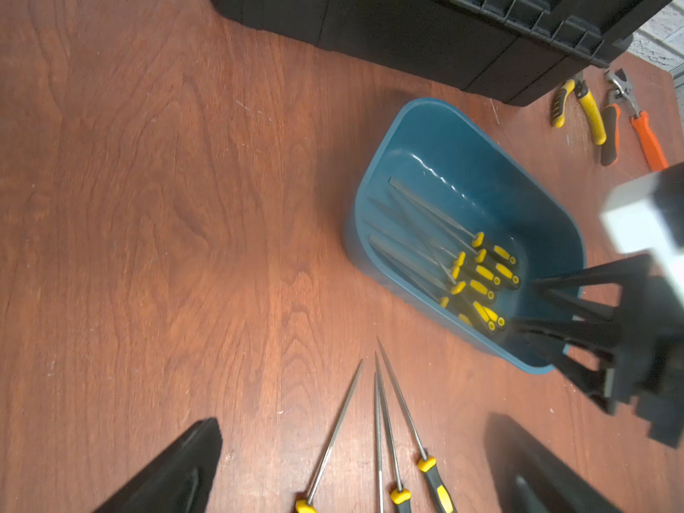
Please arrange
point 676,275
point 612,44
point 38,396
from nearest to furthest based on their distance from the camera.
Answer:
point 676,275 → point 38,396 → point 612,44

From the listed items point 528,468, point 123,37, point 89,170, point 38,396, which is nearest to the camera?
point 528,468

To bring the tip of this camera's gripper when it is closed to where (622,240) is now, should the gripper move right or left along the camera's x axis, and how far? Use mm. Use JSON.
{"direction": "right", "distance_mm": 154}

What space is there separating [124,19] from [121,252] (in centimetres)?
18.1

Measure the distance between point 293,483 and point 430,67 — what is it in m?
0.40

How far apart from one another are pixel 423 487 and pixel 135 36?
0.45m

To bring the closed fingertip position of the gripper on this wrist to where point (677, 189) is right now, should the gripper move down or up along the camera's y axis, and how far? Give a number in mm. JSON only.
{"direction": "up", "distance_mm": 83}

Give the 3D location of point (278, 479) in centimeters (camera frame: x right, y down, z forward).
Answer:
(-5.1, 16.8, 23.1)

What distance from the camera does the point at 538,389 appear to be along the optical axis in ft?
1.07

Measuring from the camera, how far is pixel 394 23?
26.2 centimetres

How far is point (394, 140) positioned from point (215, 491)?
1.053 feet

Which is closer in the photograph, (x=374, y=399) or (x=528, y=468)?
(x=528, y=468)

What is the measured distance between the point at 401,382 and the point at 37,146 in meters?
0.34

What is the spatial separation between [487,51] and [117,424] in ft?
1.44

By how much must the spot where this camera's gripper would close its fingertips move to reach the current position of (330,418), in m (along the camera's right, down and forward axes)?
(-0.015, 0.081, 0.155)

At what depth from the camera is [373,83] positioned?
12.34 inches

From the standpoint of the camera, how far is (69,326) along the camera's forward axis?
0.680ft

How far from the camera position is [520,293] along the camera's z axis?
1.071ft

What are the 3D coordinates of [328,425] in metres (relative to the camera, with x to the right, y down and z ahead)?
(-0.011, 0.137, 0.249)

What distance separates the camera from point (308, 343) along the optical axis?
0.25m

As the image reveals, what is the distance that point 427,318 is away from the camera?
0.29 metres

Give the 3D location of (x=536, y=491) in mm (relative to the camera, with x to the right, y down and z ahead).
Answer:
(50, 57, 70)

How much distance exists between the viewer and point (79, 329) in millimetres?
209

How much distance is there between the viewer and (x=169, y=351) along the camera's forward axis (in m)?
0.22

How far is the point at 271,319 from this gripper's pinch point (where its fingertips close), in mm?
166

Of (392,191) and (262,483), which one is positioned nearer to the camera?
(262,483)

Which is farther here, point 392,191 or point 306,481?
point 392,191
